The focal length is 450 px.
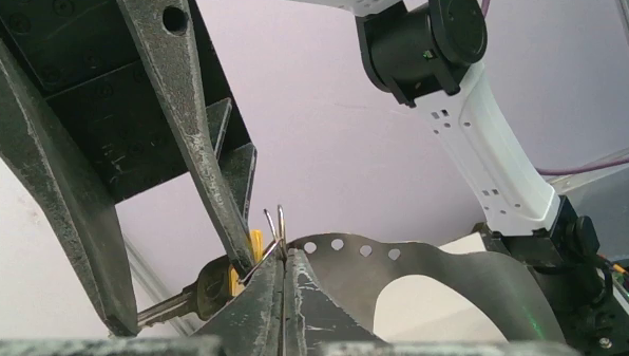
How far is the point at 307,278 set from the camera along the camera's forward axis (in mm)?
115

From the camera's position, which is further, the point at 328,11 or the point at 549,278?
the point at 328,11

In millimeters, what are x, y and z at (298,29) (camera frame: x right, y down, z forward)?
(-29, -253, 788)

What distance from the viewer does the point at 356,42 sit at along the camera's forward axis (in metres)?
0.786

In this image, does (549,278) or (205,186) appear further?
(549,278)

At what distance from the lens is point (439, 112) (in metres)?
0.430

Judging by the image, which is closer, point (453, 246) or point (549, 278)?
point (549, 278)

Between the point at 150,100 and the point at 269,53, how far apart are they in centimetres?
66.4

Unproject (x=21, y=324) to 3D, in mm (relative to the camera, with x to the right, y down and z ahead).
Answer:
(-491, 245, 716)

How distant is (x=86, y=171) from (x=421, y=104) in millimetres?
338

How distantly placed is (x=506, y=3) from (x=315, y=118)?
35.4 centimetres

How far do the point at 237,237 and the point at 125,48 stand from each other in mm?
86

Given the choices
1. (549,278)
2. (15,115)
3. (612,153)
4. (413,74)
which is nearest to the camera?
(15,115)

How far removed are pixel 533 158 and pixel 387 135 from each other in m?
0.255

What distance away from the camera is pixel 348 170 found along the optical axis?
0.872 meters

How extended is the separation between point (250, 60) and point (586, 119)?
0.578m

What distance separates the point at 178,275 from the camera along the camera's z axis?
101.3 centimetres

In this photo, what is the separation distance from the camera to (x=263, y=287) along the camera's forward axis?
106 millimetres

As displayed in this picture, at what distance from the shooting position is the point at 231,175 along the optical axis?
174 millimetres

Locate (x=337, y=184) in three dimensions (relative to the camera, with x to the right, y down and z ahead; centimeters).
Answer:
(4.3, 1.3, 88.4)

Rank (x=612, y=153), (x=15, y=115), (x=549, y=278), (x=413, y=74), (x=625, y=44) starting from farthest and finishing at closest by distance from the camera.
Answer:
1. (x=612, y=153)
2. (x=625, y=44)
3. (x=549, y=278)
4. (x=413, y=74)
5. (x=15, y=115)

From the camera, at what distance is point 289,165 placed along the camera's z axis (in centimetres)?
88.2

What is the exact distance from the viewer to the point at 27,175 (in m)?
0.123
